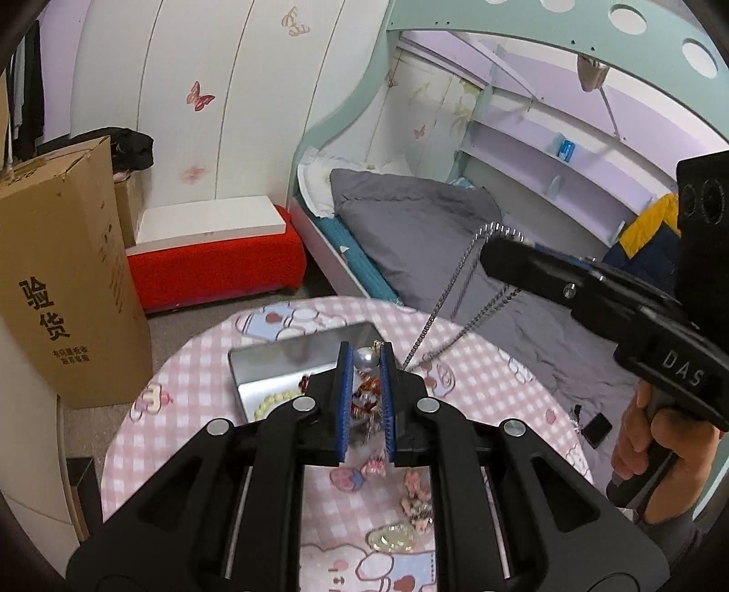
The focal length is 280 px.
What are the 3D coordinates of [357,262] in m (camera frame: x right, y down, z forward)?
(-0.033, -0.064, 0.984)

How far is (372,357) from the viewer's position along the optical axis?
12.0cm

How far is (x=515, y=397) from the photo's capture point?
0.33 meters

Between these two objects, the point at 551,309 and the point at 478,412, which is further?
the point at 551,309

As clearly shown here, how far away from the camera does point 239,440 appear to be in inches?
2.56

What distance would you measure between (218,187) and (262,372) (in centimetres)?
118.7

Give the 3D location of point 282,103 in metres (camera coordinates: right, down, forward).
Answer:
(-0.373, -0.786, 1.037)

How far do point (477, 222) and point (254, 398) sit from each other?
1375 millimetres

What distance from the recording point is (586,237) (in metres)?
1.18

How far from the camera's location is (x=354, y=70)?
42.38 inches

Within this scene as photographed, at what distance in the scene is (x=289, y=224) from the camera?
4.094ft

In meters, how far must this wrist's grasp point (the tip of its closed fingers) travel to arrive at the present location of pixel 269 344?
0.13

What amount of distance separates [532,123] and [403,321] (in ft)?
5.46

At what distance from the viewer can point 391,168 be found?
1532 mm

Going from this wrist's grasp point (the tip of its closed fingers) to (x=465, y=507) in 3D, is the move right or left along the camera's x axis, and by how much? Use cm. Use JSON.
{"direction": "right", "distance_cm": 2.1}

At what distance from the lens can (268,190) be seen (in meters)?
1.29

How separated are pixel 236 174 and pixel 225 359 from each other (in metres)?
1.15

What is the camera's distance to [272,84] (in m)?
0.95

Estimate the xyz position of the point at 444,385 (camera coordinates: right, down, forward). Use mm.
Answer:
(95, 128, 320)

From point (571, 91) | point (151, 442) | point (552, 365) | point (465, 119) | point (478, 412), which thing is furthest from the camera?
point (465, 119)

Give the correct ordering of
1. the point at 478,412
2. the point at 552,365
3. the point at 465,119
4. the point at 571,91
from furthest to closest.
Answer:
the point at 465,119 > the point at 571,91 > the point at 552,365 > the point at 478,412

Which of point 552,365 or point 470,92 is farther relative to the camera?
point 470,92

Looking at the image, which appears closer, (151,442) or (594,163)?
(151,442)

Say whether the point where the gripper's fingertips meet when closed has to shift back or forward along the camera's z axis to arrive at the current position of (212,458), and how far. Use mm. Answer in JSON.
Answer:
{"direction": "back", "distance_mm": 79}

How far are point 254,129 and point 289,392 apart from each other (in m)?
1.20

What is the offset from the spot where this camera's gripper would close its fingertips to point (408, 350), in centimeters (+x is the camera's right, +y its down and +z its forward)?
(5.4, 5.5, 21.9)

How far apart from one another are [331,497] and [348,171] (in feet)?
3.99
